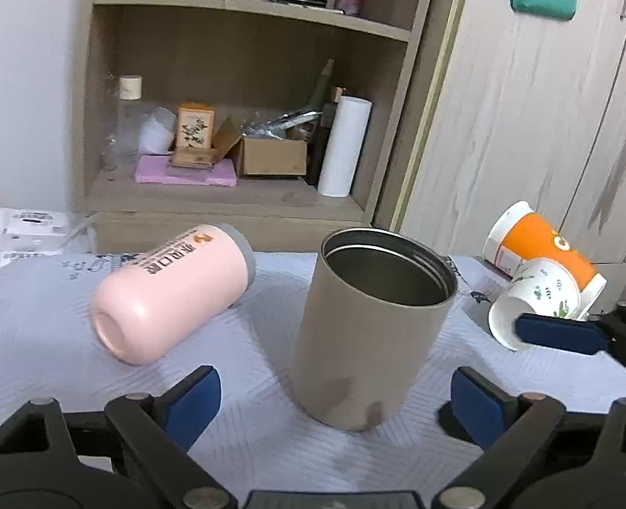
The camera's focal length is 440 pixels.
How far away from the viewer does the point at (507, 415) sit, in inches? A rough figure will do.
about 4in

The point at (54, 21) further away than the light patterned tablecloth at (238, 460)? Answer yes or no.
yes

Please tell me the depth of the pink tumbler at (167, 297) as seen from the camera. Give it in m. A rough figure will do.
about 0.24m

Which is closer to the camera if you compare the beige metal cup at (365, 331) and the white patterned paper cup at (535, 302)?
the beige metal cup

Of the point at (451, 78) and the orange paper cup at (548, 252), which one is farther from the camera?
the point at (451, 78)

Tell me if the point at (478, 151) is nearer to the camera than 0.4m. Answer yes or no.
no

